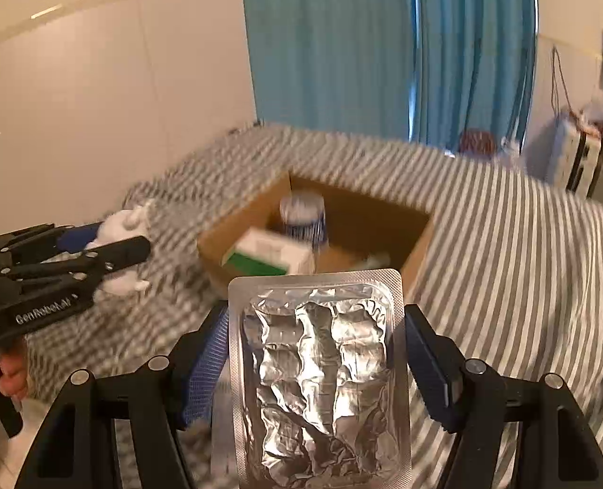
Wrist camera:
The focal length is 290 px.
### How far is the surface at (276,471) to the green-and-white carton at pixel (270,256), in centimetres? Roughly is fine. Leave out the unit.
27

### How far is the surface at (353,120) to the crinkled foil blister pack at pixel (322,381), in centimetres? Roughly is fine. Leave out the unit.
152

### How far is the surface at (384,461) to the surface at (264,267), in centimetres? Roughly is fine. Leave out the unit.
26

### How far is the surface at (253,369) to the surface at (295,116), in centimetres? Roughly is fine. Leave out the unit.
116

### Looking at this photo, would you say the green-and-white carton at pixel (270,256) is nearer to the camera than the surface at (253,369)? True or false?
false

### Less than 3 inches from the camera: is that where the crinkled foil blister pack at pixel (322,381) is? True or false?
false

